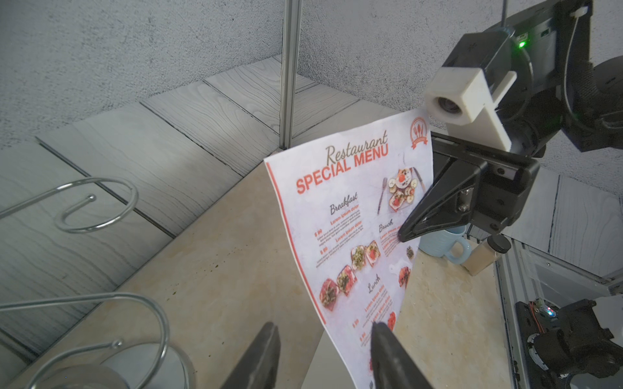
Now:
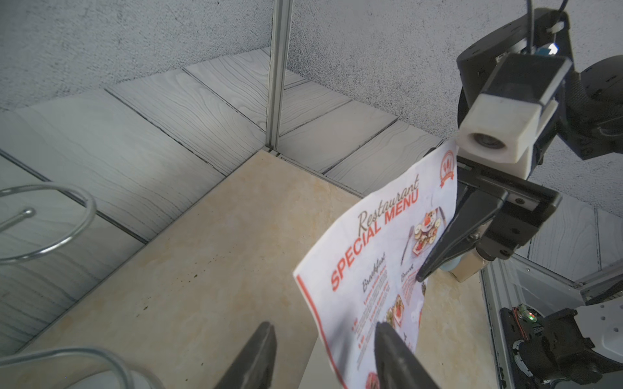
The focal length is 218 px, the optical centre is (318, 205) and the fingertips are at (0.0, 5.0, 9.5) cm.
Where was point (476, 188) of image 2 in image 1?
[457, 159]
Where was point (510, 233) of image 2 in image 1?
[496, 205]
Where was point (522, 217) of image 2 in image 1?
[503, 186]
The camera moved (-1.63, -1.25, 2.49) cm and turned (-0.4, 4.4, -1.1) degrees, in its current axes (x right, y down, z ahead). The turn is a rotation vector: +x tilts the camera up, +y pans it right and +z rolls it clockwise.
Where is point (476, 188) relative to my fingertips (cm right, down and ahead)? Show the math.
Match in image 1: (457, 159)
Lens distortion: small
With the camera's turn undone = (457, 159) rotated by (0.4, -4.4, 1.1) degrees = (436, 162)
Disparity in x = 436 − 476 = -40 px
Pixels from centre = 436 − 318 = 118 px
Depth = (focal length × move right − pixels from centre × move ahead) ÷ disparity = (218 × (-1.63) − 118 × 2.49) ÷ (-40) = (-355.34 − 293.82) ÷ (-40) = -649.16 ÷ (-40) = 16.2 cm
Right of the camera = (x − centre x) × depth ÷ focal length = (476 − 318) × 16.2 ÷ 218 = 11.7 cm
Down from the camera = (y − centre y) × depth ÷ focal length = (188 − 205) × 16.2 ÷ 218 = -1.3 cm
From the fingertips = (right, down, depth) − fingertips = (11.7, -1.3, 16.2) − (0.0, 5.0, 9.5) = (11.7, -6.3, 6.7) cm
Would closing now pinch that exact spot? no
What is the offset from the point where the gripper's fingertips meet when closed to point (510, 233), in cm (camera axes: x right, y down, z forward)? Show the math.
Match in image 1: (496, 205)
Lens distortion: small
With the camera's turn undone = (496, 205) rotated by (0.4, -4.4, 1.1) degrees = (470, 207)
Disparity in x = 470 − 510 = -40 px
Pixels from centre = 470 − 318 = 152 px
Depth = (focal length × move right − pixels from centre × move ahead) ÷ disparity = (218 × (-1.63) − 152 × 2.49) ÷ (-40) = (-355.34 − 378.48) ÷ (-40) = -733.82 ÷ (-40) = 18.3 cm
Right of the camera ≈ 16.2 cm
Down from the camera ≈ 2.1 cm
From the fingertips = (right, down, depth) − fingertips = (16.2, 2.1, 18.3) − (0.0, 5.0, 9.5) = (16.2, -2.9, 8.8) cm
Would closing now pinch that exact spot? no
